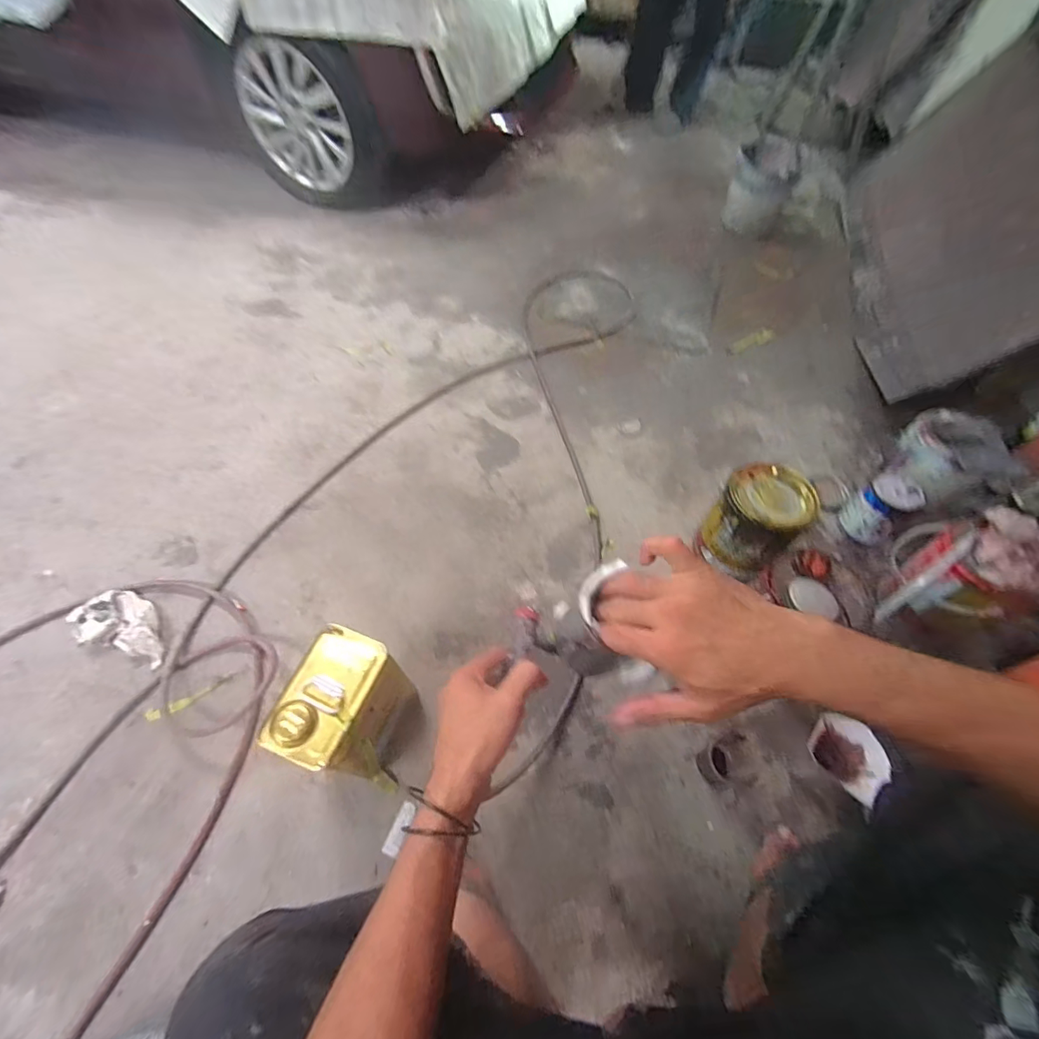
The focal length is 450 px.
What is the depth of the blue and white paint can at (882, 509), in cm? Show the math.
Edge pixels: (843, 534), (914, 482)
Physical span ≈ 19.0 cm
Apparent span = √((914 - 843)² + (534 - 482)²) = 88 px
Depth = focal length · physical span / apparent span = 450 · 19.0 / 88 = 97.2 cm
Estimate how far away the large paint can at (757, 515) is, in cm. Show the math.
Edge pixels: (798, 473), (708, 563)
Physical span ≈ 25.0 cm
Apparent span = √((798 - 708)² + (563 - 473)²) = 127 px
Depth = focal length · physical span / apparent span = 450 · 25.0 / 127 = 88.6 cm
